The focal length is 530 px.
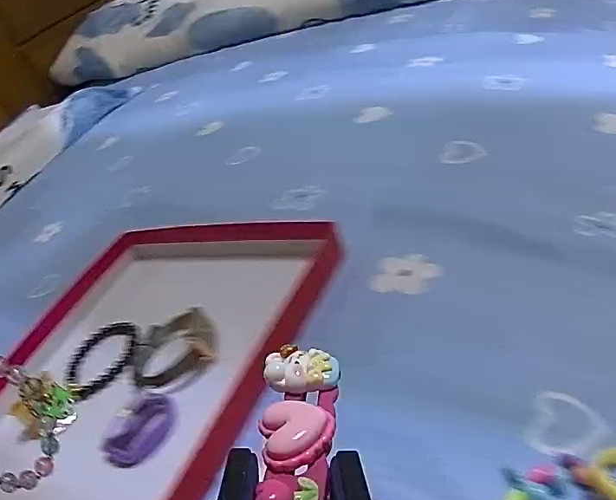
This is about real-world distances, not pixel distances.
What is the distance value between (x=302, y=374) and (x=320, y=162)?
0.385 metres

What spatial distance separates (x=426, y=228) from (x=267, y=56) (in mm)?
651

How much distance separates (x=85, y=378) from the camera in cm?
35.1

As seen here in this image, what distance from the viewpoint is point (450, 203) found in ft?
1.252

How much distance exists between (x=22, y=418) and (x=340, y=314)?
23.9cm

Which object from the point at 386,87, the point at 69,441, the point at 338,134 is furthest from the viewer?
the point at 386,87

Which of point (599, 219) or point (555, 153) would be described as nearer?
point (599, 219)

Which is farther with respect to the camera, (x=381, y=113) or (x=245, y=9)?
(x=245, y=9)

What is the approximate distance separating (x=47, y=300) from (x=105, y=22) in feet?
3.587

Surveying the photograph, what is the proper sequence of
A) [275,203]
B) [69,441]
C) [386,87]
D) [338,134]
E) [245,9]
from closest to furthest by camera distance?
1. [69,441]
2. [275,203]
3. [338,134]
4. [386,87]
5. [245,9]

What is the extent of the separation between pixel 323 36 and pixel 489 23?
30.4cm

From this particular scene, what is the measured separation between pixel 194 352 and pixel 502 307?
18.5cm

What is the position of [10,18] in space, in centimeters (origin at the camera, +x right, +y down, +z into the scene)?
(-79.8, -67.1, 121.1)

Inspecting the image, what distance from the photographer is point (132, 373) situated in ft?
1.114

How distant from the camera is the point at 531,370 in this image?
9.57 inches

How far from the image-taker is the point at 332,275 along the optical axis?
360 mm

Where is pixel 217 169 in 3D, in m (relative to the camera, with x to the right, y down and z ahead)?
(-0.099, -0.090, 0.578)

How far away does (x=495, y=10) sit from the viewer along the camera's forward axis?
29.50 inches

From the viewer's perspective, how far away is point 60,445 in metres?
0.300

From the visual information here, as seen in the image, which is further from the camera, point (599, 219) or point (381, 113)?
point (381, 113)

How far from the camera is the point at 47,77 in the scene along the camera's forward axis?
1.303m

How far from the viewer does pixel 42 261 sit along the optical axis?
1.868 feet

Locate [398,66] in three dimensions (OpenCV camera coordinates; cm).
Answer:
(11.5, -23.8, 65.2)
